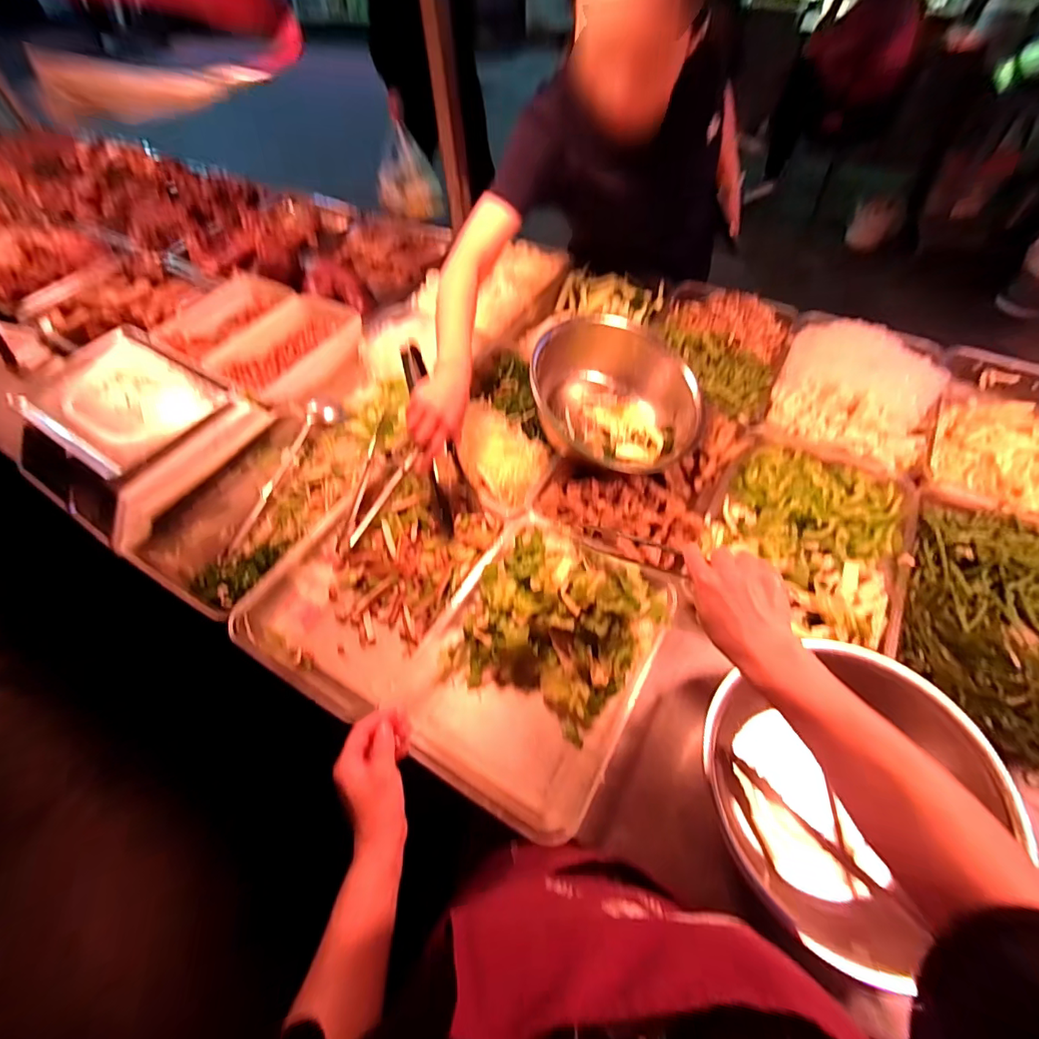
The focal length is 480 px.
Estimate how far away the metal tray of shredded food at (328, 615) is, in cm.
71.8
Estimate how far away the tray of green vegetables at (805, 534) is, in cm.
70.9
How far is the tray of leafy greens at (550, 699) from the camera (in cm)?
62.3
